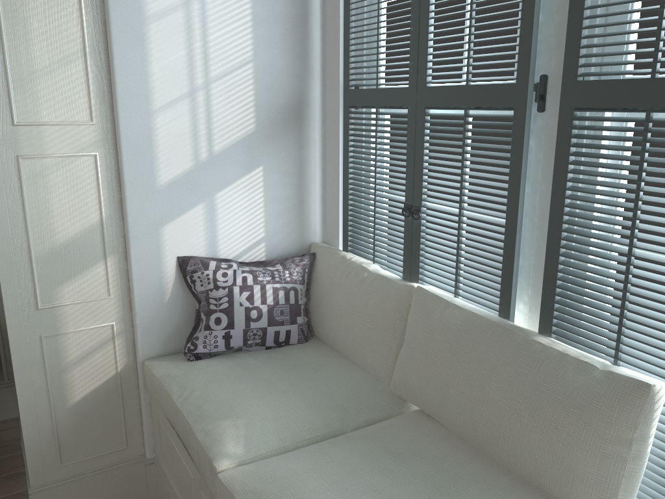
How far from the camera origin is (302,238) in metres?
2.37

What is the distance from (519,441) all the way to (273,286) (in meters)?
1.07

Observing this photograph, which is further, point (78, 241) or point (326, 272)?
point (326, 272)

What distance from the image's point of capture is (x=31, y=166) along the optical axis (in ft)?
6.06

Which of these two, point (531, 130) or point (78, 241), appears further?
point (78, 241)

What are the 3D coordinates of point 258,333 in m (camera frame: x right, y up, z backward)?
(-0.27, -0.31, -2.10)

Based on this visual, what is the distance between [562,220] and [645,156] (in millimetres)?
245

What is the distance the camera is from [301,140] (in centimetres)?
228

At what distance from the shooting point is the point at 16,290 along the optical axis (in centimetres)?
190

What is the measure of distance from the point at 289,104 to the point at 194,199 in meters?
0.52

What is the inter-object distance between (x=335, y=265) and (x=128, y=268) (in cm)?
75

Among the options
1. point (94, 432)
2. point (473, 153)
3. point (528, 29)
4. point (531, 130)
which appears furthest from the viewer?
point (94, 432)

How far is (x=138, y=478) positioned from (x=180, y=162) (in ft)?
4.07

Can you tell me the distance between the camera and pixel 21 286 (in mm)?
1902

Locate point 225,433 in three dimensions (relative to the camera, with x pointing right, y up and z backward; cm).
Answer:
(-30, -51, -160)

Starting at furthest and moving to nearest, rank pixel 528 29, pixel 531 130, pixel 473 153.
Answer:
pixel 473 153 → pixel 531 130 → pixel 528 29

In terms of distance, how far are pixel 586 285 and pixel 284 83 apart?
53.1 inches

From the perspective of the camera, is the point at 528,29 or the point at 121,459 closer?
the point at 528,29

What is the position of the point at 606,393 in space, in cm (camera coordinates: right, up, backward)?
(59, -31, -124)

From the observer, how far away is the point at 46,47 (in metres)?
1.80

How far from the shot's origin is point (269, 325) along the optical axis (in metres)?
2.11

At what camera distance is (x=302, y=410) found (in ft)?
5.61

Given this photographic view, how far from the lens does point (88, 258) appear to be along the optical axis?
1996mm
